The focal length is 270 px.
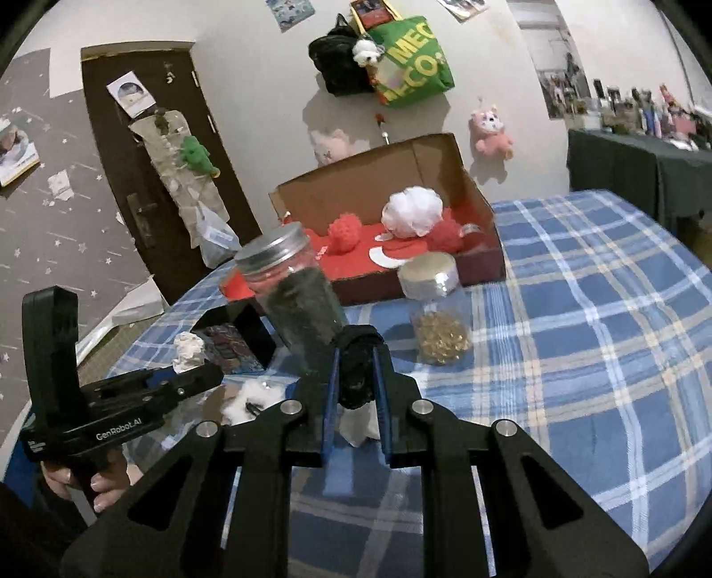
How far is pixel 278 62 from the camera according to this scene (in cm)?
105.2

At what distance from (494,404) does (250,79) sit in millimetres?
1699

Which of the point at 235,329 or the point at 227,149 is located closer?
the point at 235,329

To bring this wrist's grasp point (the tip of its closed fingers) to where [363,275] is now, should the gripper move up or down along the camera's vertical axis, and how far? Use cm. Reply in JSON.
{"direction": "up", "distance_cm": 4.4}

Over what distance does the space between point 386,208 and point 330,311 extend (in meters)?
0.272

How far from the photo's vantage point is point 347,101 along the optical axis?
3.655 ft

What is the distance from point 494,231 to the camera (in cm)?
22.1

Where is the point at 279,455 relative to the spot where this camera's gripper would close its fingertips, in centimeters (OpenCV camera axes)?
(-2.0, 0.7, -7.2)

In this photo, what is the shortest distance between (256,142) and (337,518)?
65.02 inches

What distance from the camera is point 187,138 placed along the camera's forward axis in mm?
1089

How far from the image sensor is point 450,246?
0.312 meters

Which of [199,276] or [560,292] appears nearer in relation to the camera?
[560,292]

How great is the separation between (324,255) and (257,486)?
0.434 m

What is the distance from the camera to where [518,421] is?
130 mm

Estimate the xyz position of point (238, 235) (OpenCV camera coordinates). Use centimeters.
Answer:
(-67.9, -28.1, 149.7)

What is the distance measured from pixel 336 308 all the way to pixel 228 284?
0.221 meters

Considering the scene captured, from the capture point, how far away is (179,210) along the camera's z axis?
3.593 ft

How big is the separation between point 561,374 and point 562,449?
56mm

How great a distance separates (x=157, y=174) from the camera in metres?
0.989

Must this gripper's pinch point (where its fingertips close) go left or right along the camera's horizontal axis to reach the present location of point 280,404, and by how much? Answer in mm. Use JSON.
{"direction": "left", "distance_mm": 24}

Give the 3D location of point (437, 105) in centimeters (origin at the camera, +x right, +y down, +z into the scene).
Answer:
(37.8, -80.8, 101.7)

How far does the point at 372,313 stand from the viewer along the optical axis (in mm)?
279

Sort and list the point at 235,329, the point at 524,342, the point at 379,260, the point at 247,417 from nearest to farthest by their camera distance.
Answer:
the point at 524,342
the point at 247,417
the point at 235,329
the point at 379,260

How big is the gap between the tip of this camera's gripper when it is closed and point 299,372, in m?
0.136

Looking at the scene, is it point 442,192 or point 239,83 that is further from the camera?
point 239,83

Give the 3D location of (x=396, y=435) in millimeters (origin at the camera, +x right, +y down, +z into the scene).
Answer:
(12, 43, 69)

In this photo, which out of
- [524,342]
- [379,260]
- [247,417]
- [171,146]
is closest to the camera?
[524,342]
